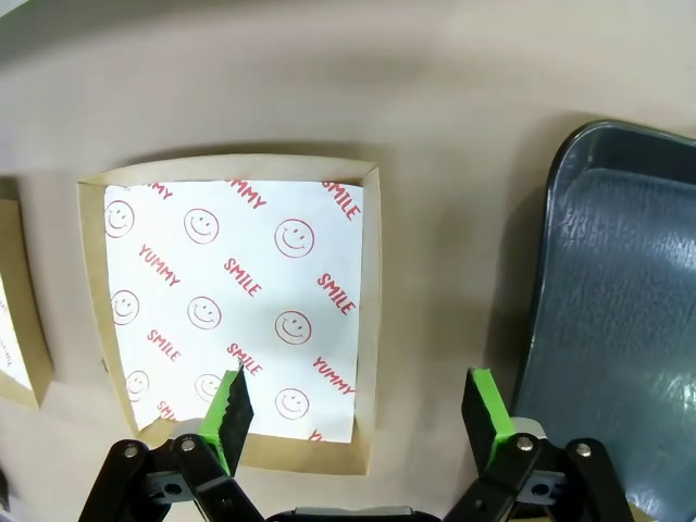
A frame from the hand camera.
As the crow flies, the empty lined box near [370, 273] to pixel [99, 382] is seven inches.
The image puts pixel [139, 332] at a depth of seven inches.
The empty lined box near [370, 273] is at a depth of seven inches.
